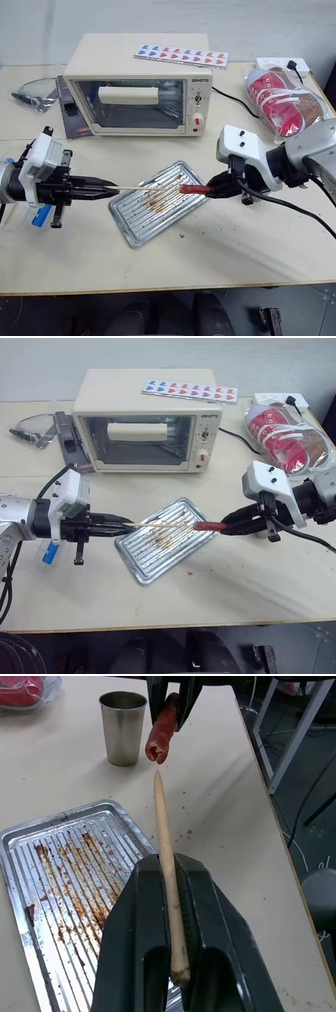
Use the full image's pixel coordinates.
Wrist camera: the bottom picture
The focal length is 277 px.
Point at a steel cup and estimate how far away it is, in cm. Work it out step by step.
Pixel: (123, 727)
Opposite edges: (121, 691), (132, 765)
Apparent size = √((132 − 121)² + (765 − 691)²) = 75 px
Actual size ≈ 9.9 cm
Distance from the camera = focal length × actual size ÷ apparent size = 277 × 9.9 ÷ 75 = 36.6 cm
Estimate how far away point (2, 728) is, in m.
0.455
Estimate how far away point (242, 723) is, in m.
0.500
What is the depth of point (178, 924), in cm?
6.9
